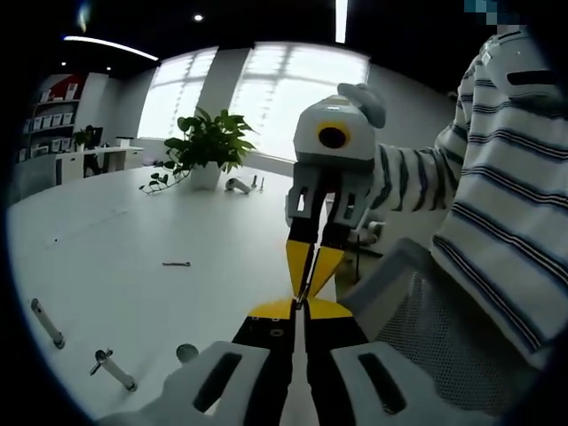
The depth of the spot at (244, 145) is 71.0 centimeters.
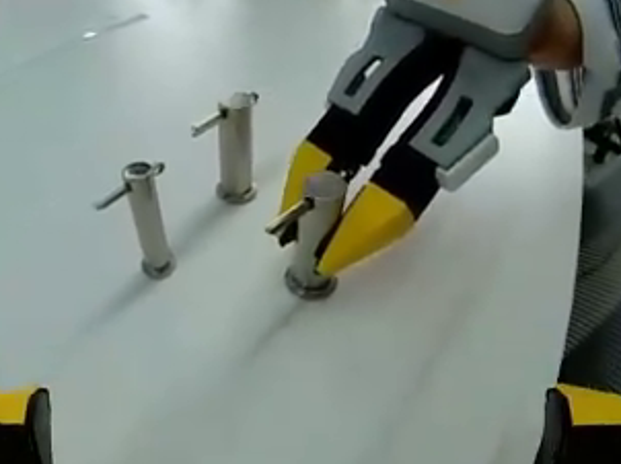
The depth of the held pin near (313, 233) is 18.9 centimeters.
